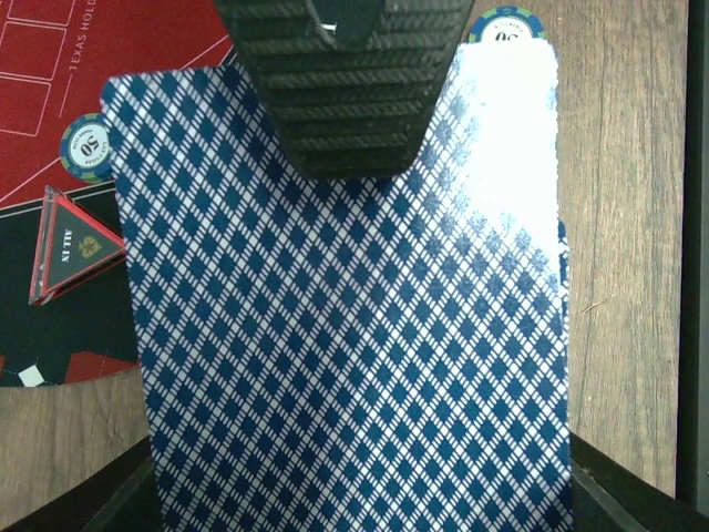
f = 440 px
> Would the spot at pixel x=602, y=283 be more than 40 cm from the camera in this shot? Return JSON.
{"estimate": false}
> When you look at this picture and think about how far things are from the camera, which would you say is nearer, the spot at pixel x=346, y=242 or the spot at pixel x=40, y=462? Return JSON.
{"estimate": "spot at pixel x=346, y=242"}
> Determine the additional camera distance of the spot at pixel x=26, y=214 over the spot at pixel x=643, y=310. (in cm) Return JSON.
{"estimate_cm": 5.0}
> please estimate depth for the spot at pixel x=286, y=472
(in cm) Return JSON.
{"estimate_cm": 6.4}
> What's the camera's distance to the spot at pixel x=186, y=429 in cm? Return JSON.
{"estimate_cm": 6.3}
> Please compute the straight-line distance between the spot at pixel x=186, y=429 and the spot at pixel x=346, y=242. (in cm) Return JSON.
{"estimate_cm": 3.6}
